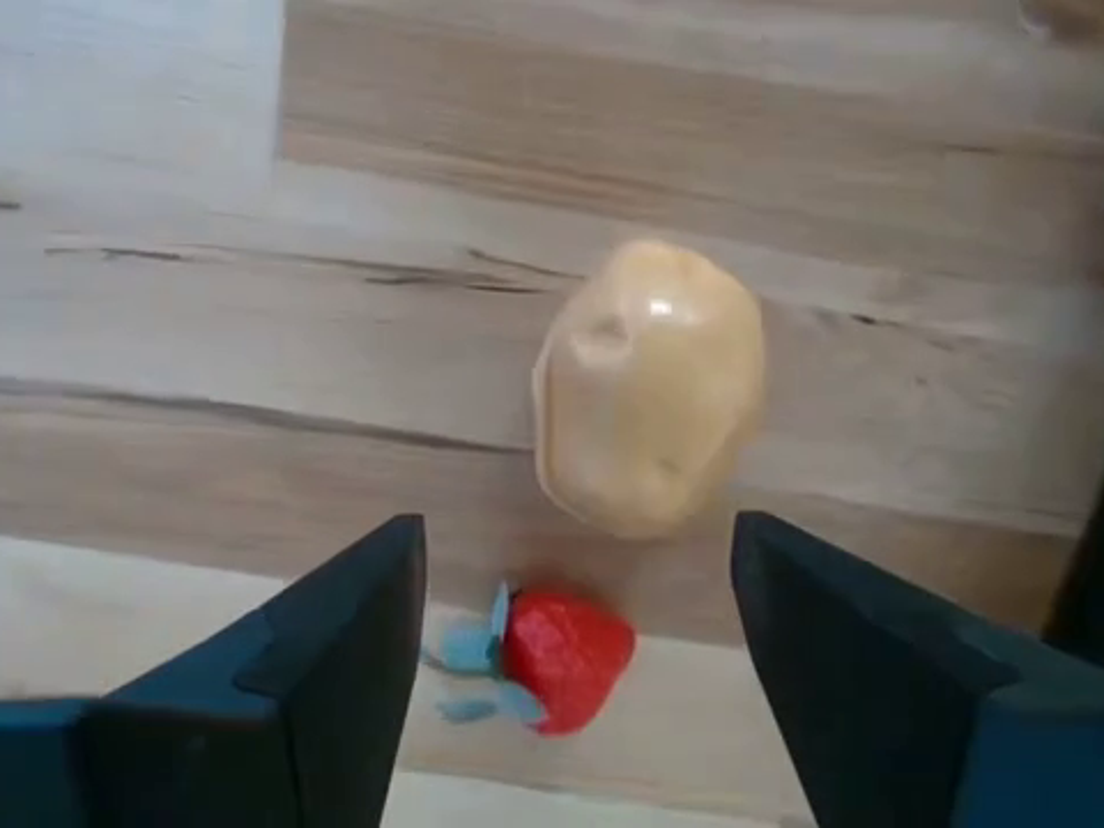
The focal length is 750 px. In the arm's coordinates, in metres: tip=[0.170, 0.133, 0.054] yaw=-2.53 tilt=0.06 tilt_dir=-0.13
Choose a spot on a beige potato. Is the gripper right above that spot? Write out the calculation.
Beige potato: at (649, 369)
Where the gripper would land: (576, 451)
Offset right in the picture ≈ 0.013 m
Offset up in the picture ≈ 0.017 m
Picture right, in the arm's axes = (cos(yaw), sin(yaw)) = (cos(-2.53), sin(-2.53)) = (-0.819, -0.574)
Picture up, in the arm's axes = (-sin(yaw), cos(yaw)) = (0.574, -0.819)
Move = offset right · picture right + offset up · picture up = 0.013 · (-0.819, -0.574) + 0.017 · (0.574, -0.819) = (-0.001, -0.021) m
Target = tip + move = (0.170, 0.133) + (-0.001, -0.021) = (0.169, 0.112) m
Length of the move = √((-0.001)² + (-0.021)²) = 0.021 m
Lined up (within 0.02 m)? 0.021 ≥ 0.02, so no
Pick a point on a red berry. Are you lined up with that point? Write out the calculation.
Red berry: at (566, 642)
Where the gripper would land: (576, 451)
Offset right in the picture ≈ 0.000 m
Offset up in the picture ≈ -0.047 m
Picture right, in the arm's axes = (cos(yaw), sin(yaw)) = (cos(-2.53), sin(-2.53)) = (-0.819, -0.574)
Picture up, in the arm's axes = (-sin(yaw), cos(yaw)) = (0.574, -0.819)
Move = offset right · picture right + offset up · picture up = 0.000 · (-0.819, -0.574) + (-0.047) · (0.574, -0.819) = (-0.027, 0.038) m
Target = tip + move = (0.170, 0.133) + (-0.027, 0.038) = (0.143, 0.171) m
Length of the move = √((-0.027)² + 0.038²) = 0.047 m
Lined up (within 0.02 m)? 0.047 ≥ 0.02, so no
